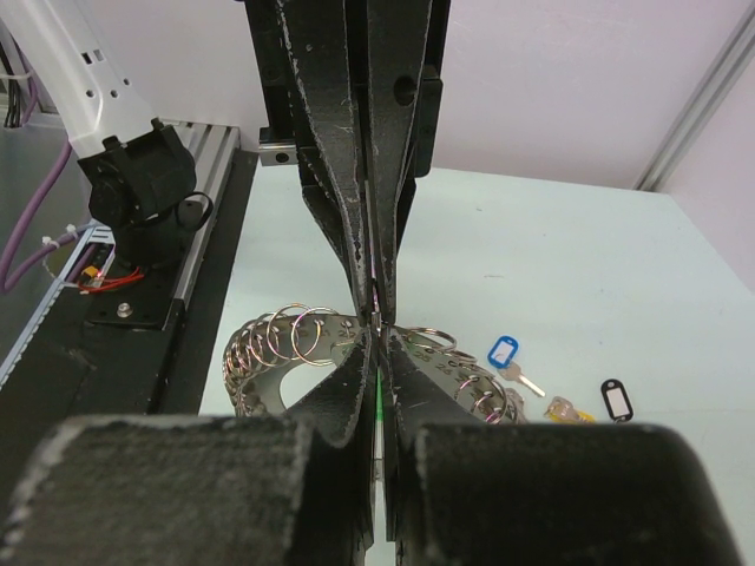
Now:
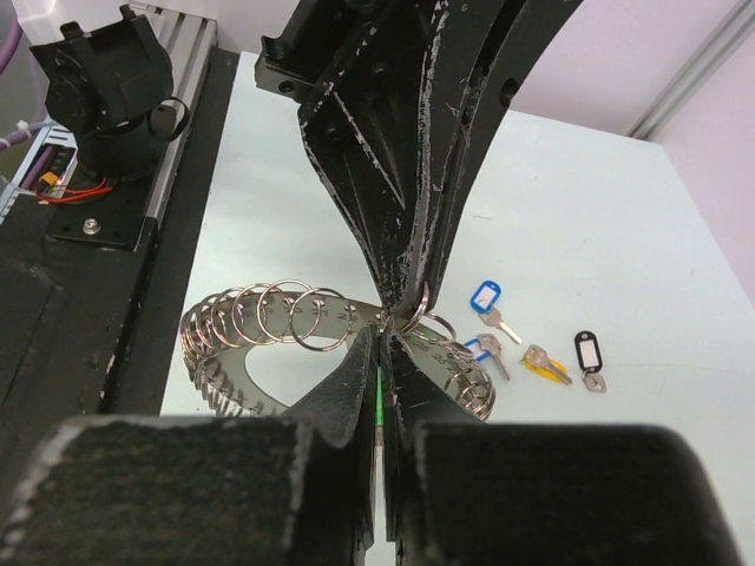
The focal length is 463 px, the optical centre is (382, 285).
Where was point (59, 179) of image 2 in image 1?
[99, 272]
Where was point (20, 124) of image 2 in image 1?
[69, 227]
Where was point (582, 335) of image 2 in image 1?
[608, 384]
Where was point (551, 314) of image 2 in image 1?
[573, 364]
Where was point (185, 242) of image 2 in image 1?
[209, 319]
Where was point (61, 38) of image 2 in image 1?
[103, 149]
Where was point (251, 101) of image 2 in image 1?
[269, 192]
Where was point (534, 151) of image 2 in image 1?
[541, 211]
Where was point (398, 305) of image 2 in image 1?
moved
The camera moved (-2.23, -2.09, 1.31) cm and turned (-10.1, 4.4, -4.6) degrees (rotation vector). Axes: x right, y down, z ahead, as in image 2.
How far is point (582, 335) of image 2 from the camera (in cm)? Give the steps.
In image 1: (608, 384)
Lens distortion: small
With the camera's turn undone = (608, 384) rotated by (10.1, -4.4, 4.6) degrees = (556, 314)
Shift in x = 556 − 582 = -26 px
Pixels from centre = 556 − 382 = 174 px
Depth = (focal length × move right − pixels from centre × move ahead) ÷ shift = (463 × (-2.23) − 174 × 1.31) ÷ (-26) = (-1032.49 − 227.94) ÷ (-26) = -1260.43 ÷ (-26) = 48.5 cm
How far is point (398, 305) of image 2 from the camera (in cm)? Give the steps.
In image 1: it moved, so can't triangulate
Depth ≈ 15.7 cm
